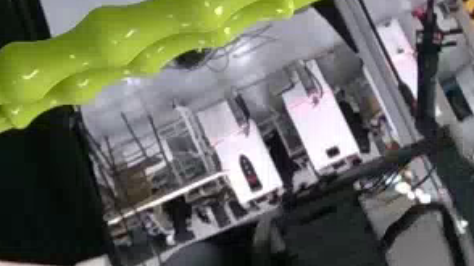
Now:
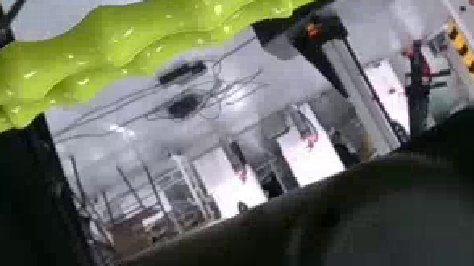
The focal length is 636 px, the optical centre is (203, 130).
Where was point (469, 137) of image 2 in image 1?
moved
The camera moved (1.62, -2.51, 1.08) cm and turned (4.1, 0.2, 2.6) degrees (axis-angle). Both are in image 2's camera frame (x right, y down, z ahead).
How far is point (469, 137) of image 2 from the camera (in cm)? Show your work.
In image 1: it moved, so can't triangulate
Estimated depth ~ 24.3 cm
